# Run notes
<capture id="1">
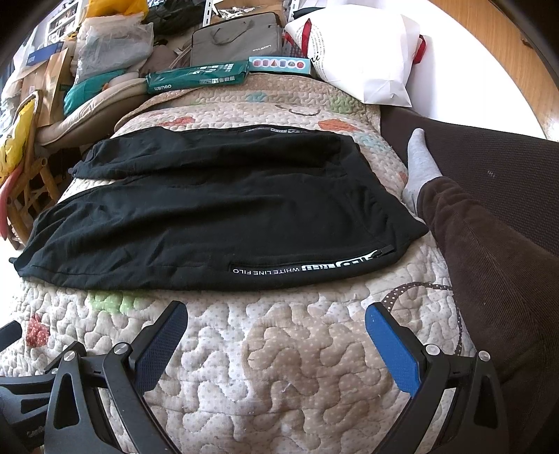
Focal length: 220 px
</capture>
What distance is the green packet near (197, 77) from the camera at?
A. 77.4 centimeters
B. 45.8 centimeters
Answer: B.
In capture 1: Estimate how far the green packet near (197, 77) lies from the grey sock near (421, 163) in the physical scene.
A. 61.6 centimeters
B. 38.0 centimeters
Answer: A.
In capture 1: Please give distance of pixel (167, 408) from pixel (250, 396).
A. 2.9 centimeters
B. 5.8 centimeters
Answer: B.
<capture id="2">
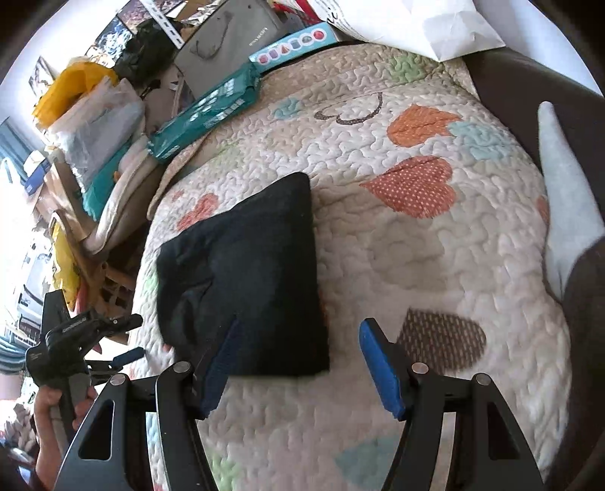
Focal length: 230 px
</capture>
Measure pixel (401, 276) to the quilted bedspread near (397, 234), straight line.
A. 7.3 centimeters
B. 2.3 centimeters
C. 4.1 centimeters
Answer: C.
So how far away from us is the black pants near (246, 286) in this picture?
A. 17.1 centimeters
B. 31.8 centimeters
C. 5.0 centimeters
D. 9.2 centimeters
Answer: A.
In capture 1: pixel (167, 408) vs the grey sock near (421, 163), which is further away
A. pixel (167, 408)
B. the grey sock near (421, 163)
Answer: B.
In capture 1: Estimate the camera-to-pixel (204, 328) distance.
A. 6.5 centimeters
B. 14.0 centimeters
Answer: B.
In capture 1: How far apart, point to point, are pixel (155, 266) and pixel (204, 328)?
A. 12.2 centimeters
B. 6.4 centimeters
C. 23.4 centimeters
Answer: B.
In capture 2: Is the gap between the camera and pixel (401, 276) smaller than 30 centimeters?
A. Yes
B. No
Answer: A.
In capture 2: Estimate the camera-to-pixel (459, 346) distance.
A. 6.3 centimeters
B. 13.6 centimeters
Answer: B.
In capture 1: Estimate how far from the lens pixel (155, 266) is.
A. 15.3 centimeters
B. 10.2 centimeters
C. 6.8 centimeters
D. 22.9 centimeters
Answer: A.
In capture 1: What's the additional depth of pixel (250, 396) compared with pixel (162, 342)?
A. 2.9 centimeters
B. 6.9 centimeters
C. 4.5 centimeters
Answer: A.
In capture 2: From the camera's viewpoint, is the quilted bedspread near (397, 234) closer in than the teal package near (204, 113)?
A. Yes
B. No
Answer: A.
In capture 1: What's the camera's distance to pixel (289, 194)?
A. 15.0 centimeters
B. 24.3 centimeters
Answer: B.
